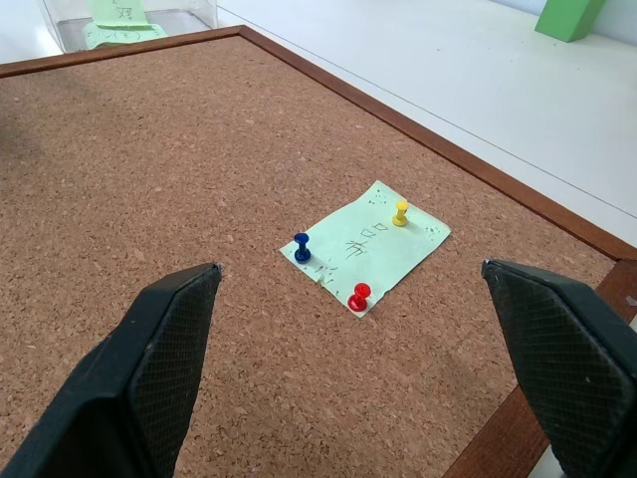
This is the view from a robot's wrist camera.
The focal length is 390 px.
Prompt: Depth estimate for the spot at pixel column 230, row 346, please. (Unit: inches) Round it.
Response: 6 in

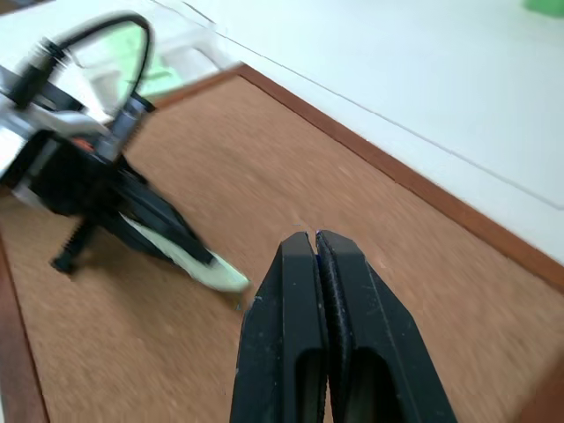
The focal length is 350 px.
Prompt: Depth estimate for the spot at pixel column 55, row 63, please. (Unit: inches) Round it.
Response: 7 in

